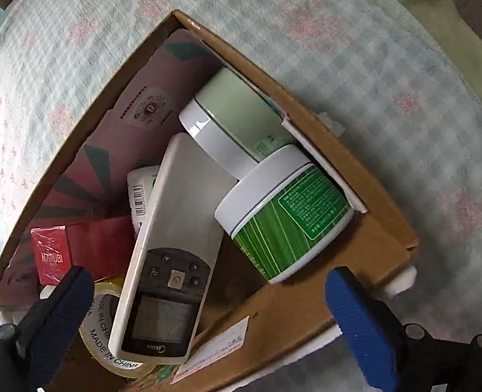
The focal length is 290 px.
**Question:** is the red MARUBI box at [51, 254] more distant from the lens than the spot at pixel [347, 63]
**Answer:** no

**Question:** Distance of the spot at pixel [213, 17] from the lens in centimeters? Just the number.
**Answer:** 26.9

**Question:** What depth would a depth sensor at the camera report for the spot at pixel [260, 8] in centimeters? Just the number.
**Answer:** 25.3

**Question:** Tell me the distance from the camera to the spot at pixel [87, 75]. (Unit: centimeters) Just the number.
**Answer:** 31.8

**Question:** depth of the spot at pixel [330, 350]
(Unit: centimeters) Just the number.
**Answer:** 23.7

**Question:** Where along the depth axis is the spot at pixel [3, 133], counting from the camera in centimeters? Just the number.
**Answer:** 38.1

**Question:** 20 cm: is the spot at pixel [65, 331] farther than that from the camera?
**Answer:** no

